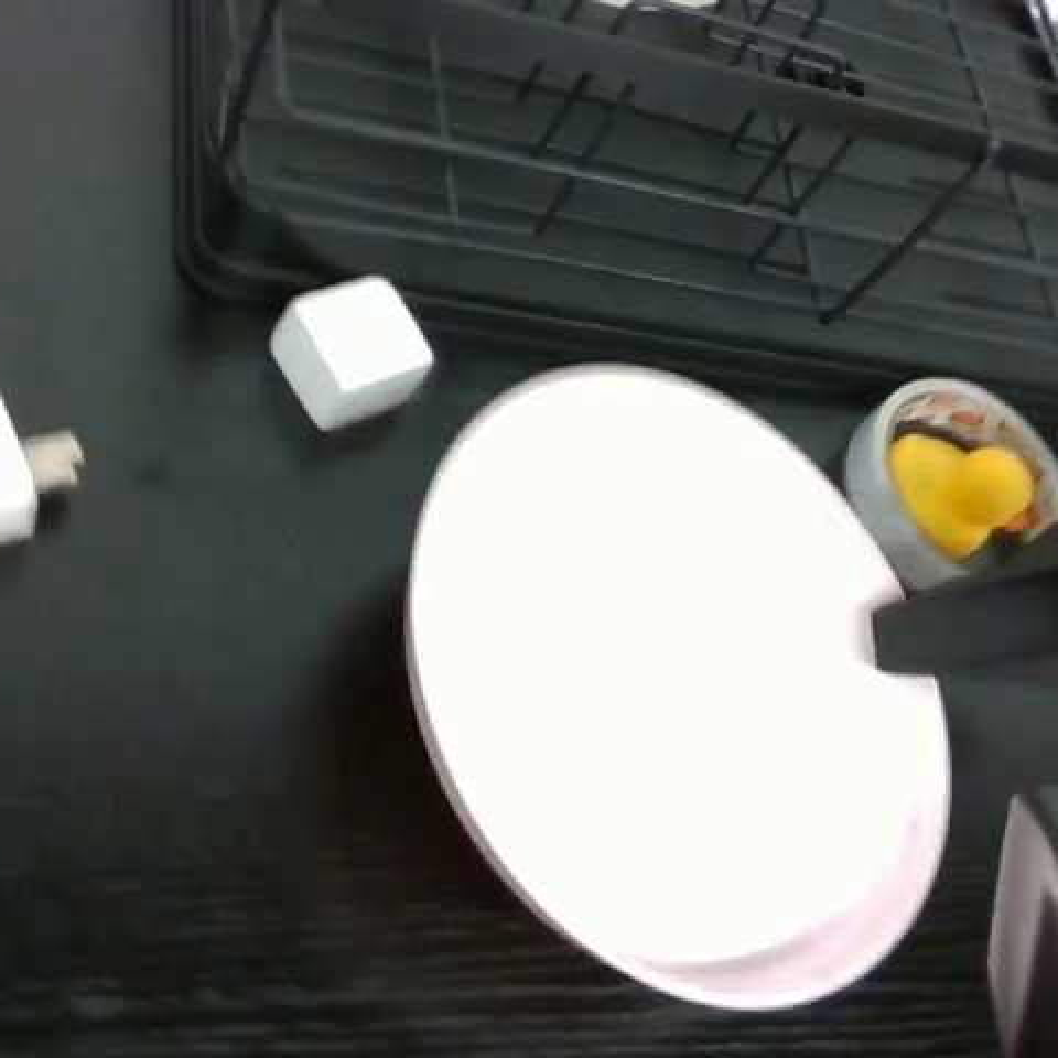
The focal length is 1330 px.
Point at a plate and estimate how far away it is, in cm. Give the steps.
Position in the image: (666, 686)
Edge pixels: (550, 374), (792, 1005)
Apparent size = √((792 − 550)² + (1005 − 374)²) = 676 px
Physical size ≈ 18.1 cm
Distance = focal length × physical size / apparent size = 1330 × 18.1 / 676 = 35.6 cm
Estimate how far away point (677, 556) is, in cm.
41.7
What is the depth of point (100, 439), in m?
0.389
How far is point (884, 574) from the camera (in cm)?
44.0
